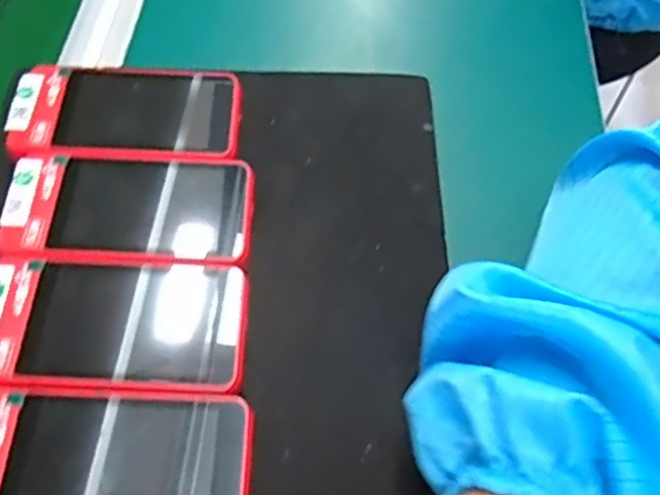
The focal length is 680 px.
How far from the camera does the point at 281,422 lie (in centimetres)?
29.7

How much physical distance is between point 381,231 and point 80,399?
167mm

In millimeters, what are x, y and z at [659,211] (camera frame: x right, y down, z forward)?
(129, -14, 272)

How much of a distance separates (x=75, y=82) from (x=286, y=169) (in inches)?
5.05

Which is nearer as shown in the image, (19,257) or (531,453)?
(531,453)

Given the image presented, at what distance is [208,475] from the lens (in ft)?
0.89

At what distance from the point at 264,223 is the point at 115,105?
4.28 inches

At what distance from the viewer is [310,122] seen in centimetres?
38.9

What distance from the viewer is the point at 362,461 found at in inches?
11.44

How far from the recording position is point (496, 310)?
24.1 cm

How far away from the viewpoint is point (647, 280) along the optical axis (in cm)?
25.3

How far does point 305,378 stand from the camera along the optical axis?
30.8 cm

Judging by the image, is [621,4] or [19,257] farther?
[621,4]

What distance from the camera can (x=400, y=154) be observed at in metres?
0.38

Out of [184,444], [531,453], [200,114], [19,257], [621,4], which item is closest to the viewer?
[531,453]

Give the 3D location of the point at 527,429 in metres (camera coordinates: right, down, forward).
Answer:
(0.061, 0.057, 0.214)

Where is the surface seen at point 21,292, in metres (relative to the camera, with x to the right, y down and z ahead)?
(-0.140, 0.020, 0.304)

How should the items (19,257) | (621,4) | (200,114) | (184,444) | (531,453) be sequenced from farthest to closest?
(621,4)
(200,114)
(19,257)
(184,444)
(531,453)

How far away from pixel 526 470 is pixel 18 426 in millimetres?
197

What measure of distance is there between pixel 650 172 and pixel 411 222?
4.64 inches

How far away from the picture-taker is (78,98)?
0.37 meters

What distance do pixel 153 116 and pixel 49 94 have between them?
0.06 metres

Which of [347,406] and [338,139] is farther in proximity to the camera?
[338,139]
